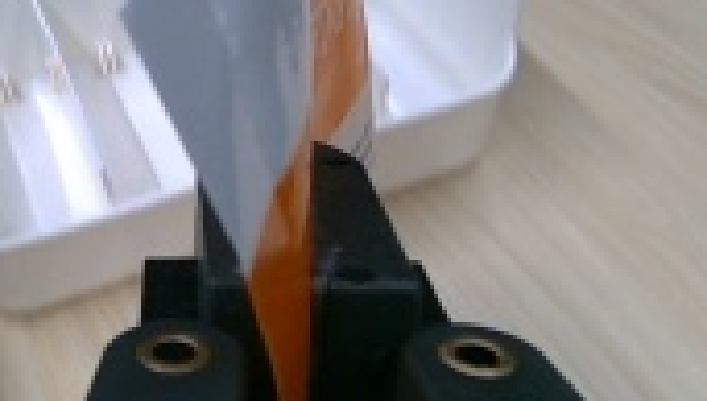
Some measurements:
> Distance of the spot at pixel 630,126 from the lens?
41.4 cm
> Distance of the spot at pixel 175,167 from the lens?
37.2 cm
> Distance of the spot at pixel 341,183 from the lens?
10.0 cm
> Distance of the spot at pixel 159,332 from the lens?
7.5 cm
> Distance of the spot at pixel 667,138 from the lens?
41.0 cm
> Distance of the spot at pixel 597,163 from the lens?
39.7 cm
